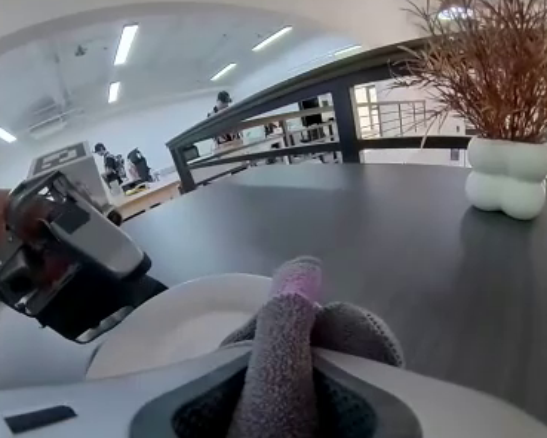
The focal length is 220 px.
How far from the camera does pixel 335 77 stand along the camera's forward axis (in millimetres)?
560

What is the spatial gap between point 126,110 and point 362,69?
272.36 inches

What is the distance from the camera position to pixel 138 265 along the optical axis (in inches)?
4.75

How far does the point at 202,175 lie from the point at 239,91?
17.544ft

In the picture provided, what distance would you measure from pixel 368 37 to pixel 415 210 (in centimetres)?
500.6

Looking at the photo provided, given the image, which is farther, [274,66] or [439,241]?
[274,66]

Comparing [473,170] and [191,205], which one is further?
[191,205]

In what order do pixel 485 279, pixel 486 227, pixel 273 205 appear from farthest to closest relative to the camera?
pixel 273 205, pixel 486 227, pixel 485 279

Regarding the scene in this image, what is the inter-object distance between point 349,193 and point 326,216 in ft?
0.270

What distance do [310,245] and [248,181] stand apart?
0.425 metres

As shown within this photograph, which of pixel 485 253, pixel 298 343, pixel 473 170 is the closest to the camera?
pixel 298 343

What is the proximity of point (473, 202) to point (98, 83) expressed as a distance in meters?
7.451

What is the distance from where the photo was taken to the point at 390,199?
0.922ft

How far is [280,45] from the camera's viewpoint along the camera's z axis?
4.743 meters

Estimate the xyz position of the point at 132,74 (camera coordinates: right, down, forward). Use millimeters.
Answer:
(-3813, -3971, 5080)

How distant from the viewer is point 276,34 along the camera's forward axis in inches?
166.49

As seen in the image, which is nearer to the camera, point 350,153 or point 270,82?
point 350,153

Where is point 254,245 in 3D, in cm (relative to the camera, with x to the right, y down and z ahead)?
(-2.3, 3.1, 25.9)

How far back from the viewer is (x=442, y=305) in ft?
0.377

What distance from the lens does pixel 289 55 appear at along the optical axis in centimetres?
485.2

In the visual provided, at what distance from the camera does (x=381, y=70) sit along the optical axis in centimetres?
46.6

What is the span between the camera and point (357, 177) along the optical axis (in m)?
0.411

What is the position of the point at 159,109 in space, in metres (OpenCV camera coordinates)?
(-3.246, -3.171, 5.807)
